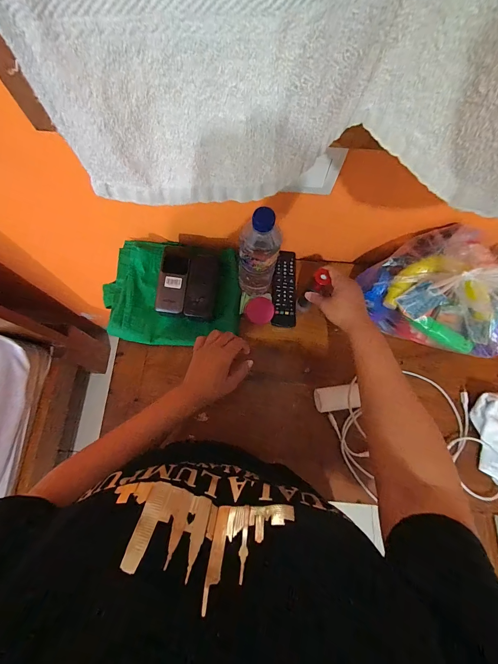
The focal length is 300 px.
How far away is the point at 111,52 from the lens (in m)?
0.14

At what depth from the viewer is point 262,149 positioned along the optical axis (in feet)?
0.60

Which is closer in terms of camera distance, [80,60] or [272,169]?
[80,60]

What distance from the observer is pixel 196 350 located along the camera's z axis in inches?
18.51

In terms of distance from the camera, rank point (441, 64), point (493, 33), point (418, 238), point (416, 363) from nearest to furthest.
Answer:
point (493, 33) → point (441, 64) → point (418, 238) → point (416, 363)

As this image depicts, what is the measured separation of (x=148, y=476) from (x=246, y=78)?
294 millimetres

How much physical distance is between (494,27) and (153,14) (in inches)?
6.95

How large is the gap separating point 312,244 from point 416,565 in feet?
1.70

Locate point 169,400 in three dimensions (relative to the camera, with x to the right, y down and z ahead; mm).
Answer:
(-116, 97, 428)

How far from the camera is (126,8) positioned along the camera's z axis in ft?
0.42

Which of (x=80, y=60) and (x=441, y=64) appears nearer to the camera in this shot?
(x=80, y=60)

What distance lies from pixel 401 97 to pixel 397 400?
29.9cm

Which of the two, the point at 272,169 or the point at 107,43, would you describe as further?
the point at 272,169

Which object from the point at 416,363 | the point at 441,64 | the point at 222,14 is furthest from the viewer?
the point at 416,363

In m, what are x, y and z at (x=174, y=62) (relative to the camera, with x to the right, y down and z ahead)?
(-0.040, -0.142, 0.147)

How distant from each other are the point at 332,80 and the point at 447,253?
440 millimetres

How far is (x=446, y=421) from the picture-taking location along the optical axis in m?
0.56

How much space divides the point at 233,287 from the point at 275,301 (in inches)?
3.46

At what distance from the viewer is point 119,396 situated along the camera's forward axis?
549 millimetres

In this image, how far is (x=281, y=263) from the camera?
0.62 meters

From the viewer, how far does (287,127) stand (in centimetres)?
17.5

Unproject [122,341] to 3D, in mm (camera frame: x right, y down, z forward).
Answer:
(-239, 16, 549)

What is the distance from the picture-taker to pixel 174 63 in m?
0.15
